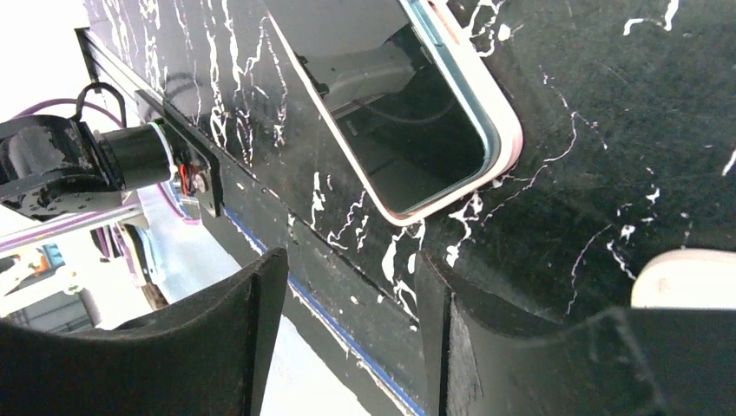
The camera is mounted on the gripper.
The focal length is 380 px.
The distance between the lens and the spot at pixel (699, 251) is 10.2cm.
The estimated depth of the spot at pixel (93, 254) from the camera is 118.3cm.
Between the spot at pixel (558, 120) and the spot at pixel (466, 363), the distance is 8.3cm.
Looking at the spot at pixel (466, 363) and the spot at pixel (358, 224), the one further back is the spot at pixel (358, 224).
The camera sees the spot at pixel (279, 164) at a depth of 25.7cm.
